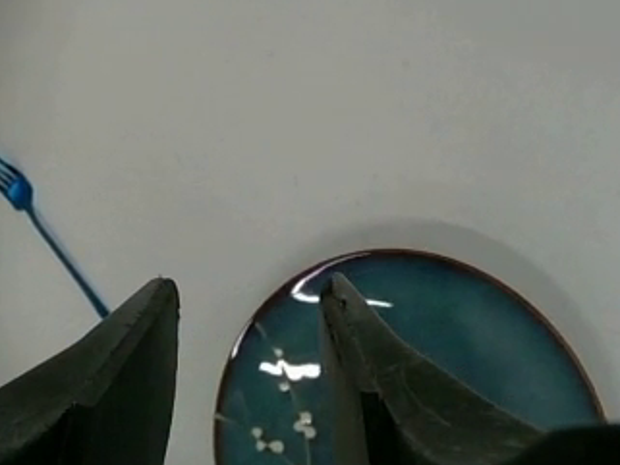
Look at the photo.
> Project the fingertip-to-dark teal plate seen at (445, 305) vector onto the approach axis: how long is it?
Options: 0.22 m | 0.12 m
0.12 m
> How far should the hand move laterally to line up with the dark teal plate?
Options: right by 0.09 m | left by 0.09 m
right by 0.09 m
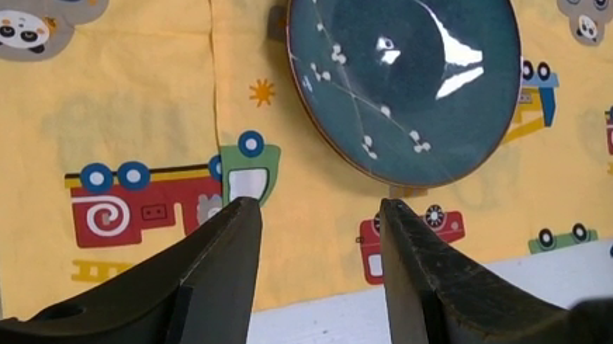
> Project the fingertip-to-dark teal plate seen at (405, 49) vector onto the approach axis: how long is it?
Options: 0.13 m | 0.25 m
0.25 m
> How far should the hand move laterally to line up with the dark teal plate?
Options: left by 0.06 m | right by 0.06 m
right by 0.06 m
